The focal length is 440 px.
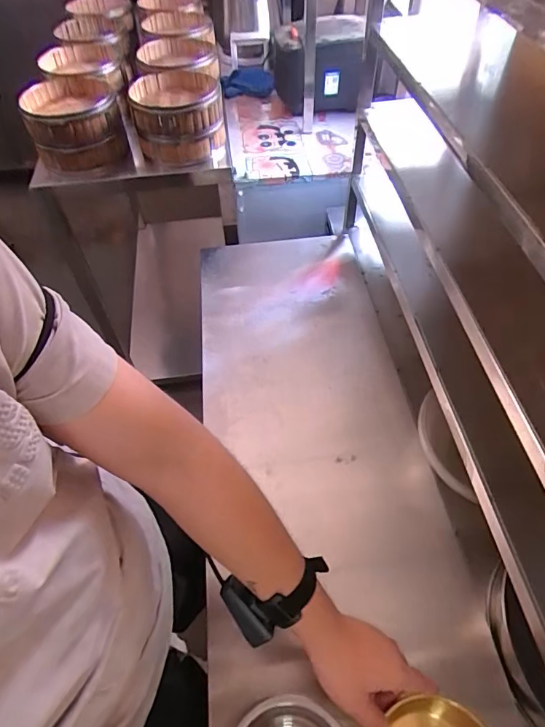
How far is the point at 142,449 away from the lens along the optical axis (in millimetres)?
355

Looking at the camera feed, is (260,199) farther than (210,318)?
Yes

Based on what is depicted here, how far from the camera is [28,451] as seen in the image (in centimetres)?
25.5

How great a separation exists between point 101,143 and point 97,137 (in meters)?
0.016

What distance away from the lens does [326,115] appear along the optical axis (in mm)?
1582

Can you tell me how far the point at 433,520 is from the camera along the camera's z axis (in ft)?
2.460

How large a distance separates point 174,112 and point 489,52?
2.154 ft

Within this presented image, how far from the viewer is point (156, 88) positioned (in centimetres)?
108.6

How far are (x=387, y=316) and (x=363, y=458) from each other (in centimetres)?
38.0

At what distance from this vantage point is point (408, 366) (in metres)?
0.916

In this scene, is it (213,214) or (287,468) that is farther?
(213,214)

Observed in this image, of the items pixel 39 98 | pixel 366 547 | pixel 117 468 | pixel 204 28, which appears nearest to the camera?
pixel 117 468

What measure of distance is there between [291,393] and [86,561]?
59.9 cm

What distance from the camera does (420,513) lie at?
2.486 feet

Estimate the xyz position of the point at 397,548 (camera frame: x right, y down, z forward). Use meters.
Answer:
(0.220, 0.327, 0.772)

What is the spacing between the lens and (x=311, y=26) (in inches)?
52.01

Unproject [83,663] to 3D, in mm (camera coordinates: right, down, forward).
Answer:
(-128, 204, 297)

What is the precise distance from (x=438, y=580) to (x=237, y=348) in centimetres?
60.0

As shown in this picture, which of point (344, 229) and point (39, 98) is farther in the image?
point (344, 229)

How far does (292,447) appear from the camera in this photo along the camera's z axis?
2.707 ft

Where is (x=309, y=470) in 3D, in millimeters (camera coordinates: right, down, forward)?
(68, 196, 806)

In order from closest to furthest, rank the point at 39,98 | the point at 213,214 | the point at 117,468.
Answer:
the point at 117,468 → the point at 39,98 → the point at 213,214

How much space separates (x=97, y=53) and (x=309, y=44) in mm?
637
